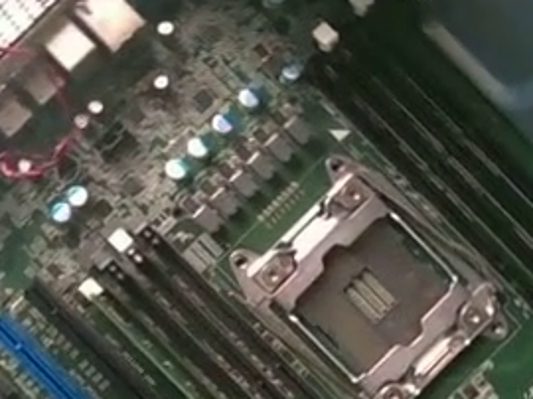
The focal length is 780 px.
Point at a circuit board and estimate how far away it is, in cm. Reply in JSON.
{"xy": [105, 261], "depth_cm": 30.6}
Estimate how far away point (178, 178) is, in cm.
32.4
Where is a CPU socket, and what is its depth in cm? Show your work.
Pixel: (368, 285)
Edges: (298, 223), (450, 360)
Apparent size = √((450 − 298)² + (360 − 223)²) = 205 px
Real size ≈ 8.5 cm
Distance = focal length × real size / apparent size = 780 × 8.5 / 205 = 32.3 cm
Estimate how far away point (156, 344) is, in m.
0.321
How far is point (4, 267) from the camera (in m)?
0.326
